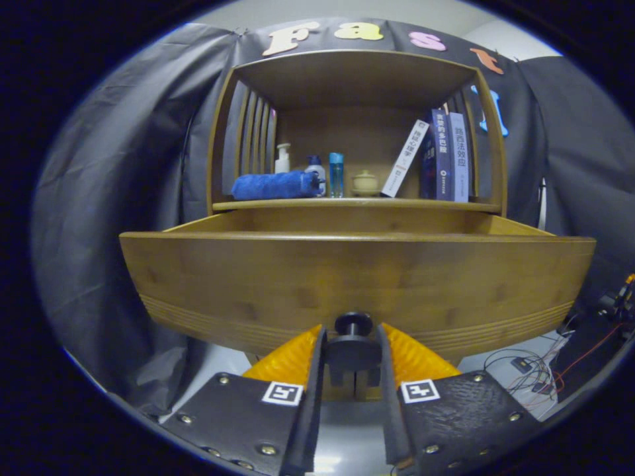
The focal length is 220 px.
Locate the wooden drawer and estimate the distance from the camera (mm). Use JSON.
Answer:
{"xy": [355, 277], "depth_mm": 134}

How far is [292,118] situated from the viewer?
2.106 ft

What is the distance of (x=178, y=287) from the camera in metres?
0.17

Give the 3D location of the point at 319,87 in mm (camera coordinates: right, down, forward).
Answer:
(-20, -482, 464)

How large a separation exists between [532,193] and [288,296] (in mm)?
1080

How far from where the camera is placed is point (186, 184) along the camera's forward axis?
2.245 feet

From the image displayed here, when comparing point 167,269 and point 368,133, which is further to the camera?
point 368,133

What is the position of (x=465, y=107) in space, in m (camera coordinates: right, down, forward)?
(0.331, -0.374, 0.334)

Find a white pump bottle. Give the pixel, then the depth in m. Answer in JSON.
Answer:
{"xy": [283, 158], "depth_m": 0.596}

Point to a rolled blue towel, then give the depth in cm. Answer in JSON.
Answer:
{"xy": [274, 185], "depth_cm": 39.8}

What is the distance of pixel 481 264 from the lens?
11.9 centimetres

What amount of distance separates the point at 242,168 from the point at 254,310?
444 mm

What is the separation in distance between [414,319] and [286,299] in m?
0.09

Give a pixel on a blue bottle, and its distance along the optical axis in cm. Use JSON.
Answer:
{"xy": [336, 174], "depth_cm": 57.8}

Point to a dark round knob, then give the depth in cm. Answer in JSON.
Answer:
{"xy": [352, 324], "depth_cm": 13.3}

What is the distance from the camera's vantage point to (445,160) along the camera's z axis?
40.2 centimetres

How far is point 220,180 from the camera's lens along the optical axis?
38.5 centimetres

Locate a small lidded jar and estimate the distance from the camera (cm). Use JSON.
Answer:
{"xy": [365, 183], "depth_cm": 54.6}

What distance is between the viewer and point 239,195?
1.347 feet

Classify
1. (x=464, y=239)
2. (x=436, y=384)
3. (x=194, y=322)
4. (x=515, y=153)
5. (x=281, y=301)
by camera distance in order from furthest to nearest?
(x=515, y=153)
(x=194, y=322)
(x=281, y=301)
(x=464, y=239)
(x=436, y=384)

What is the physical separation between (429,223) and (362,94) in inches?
18.93

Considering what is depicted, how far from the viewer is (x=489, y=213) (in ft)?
0.99

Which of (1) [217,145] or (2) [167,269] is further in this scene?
(1) [217,145]
